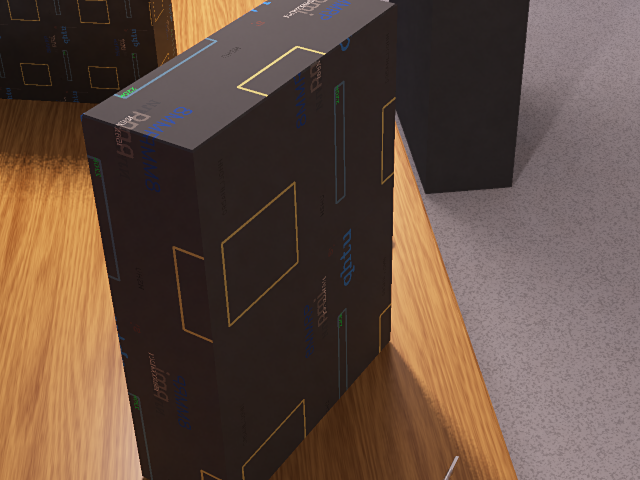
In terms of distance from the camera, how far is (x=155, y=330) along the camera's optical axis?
0.490 metres

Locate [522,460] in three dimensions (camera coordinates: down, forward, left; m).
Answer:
(0.352, 1.731, -0.323)

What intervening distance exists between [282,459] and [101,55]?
43.1 cm

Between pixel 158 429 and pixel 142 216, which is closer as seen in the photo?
pixel 142 216

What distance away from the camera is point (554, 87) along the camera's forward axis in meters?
2.750

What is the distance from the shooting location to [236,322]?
19.03 inches

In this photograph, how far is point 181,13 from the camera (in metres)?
1.045

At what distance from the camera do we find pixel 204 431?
20.12 inches

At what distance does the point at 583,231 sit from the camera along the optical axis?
2237 millimetres

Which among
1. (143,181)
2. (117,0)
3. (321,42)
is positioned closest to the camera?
(143,181)

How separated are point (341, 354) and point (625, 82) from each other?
2349mm

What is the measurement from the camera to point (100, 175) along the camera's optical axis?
0.454 metres

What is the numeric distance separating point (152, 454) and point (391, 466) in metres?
0.124

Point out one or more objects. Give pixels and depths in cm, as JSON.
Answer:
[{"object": "box", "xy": [250, 231], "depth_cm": 47.0}]

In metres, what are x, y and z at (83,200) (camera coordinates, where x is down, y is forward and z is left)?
(-0.028, 0.781, 0.170)

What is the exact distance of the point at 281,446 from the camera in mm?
563

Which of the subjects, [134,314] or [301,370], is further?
[301,370]

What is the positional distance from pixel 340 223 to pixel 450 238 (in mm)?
1704
